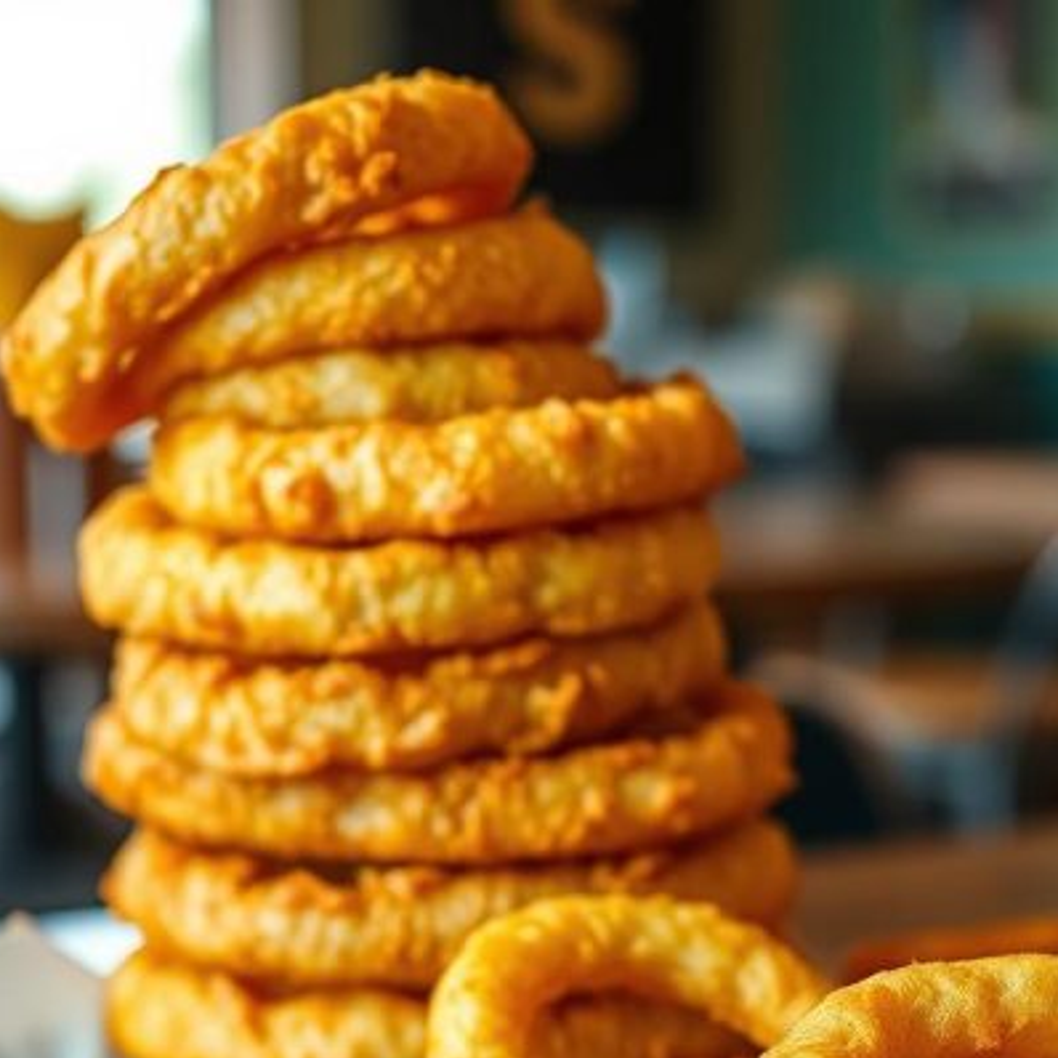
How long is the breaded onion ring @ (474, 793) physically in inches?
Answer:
3.9 in
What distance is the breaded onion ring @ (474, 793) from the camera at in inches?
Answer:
25.1 in
